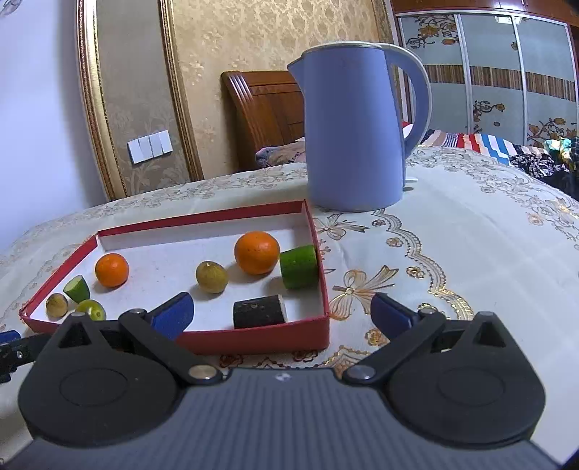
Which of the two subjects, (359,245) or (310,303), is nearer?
(310,303)

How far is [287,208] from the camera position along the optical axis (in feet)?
1.06

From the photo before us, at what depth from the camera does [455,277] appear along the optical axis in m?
0.20

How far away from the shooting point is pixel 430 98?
12.68 inches

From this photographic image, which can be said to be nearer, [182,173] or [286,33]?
[182,173]

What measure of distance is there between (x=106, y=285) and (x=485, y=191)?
1.836ft

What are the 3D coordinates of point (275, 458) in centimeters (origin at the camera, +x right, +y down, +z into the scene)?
(-0.1, 3.9, 3.3)

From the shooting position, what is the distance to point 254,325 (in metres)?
0.16

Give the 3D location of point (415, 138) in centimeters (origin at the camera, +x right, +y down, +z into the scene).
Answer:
(20.1, -13.6, 35.6)

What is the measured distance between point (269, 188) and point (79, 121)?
860 millimetres

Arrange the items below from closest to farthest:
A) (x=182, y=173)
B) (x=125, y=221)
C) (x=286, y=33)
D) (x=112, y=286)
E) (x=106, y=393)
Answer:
(x=106, y=393)
(x=112, y=286)
(x=125, y=221)
(x=182, y=173)
(x=286, y=33)

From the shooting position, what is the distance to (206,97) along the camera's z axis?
108.7cm

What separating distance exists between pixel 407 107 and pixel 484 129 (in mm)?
1063

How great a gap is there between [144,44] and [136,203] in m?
0.73

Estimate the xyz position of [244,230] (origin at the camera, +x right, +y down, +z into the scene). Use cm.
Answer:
(-4.8, 0.3, 33.4)

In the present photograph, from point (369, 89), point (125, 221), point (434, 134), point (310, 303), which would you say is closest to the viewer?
point (310, 303)

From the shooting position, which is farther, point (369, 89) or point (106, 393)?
point (369, 89)

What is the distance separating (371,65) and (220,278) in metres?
0.31

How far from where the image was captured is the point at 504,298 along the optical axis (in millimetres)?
165

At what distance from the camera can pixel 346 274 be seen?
0.24 metres

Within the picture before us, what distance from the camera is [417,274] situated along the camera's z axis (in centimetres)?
22.0

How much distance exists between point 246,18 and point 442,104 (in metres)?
2.77

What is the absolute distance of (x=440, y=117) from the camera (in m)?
2.81
